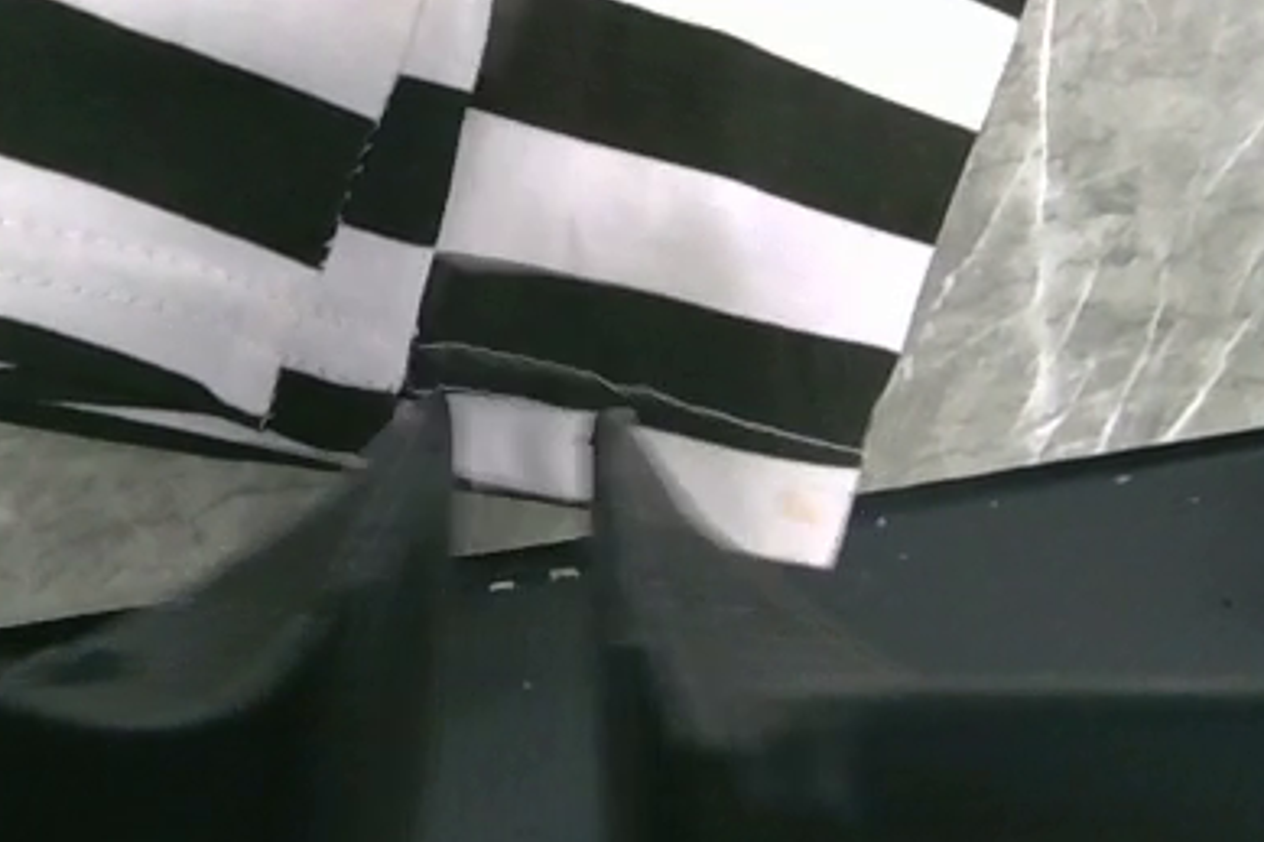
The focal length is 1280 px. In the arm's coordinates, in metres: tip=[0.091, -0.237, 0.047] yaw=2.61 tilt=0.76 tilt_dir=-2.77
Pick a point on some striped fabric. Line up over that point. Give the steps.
Striped fabric: pixel (115, 1)
Going straight down, the gripper lands at: (422, 359)
Offset right in the picture ≈ -0.036 m
Offset up in the picture ≈ 0.049 m
Picture right, in the arm's axes = (cos(yaw), sin(yaw)) = (cos(2.61), sin(2.61)) = (-0.862, 0.507)
Picture up, in the arm's axes = (-sin(yaw), cos(yaw)) = (-0.507, -0.862)
Move = offset right * picture right + offset up * picture up = -0.036 * (-0.862, 0.507) + 0.049 * (-0.507, -0.862) = (0.006, -0.060) m
Target = tip + move = (0.091, -0.237) + (0.006, -0.060) = (0.097, -0.297) m
Distance to move = sqrt(0.006^2 + (-0.060)^2) = 0.060 m
Lined up before moving (within 0.02 m)? 0.060 >= 0.02, so no
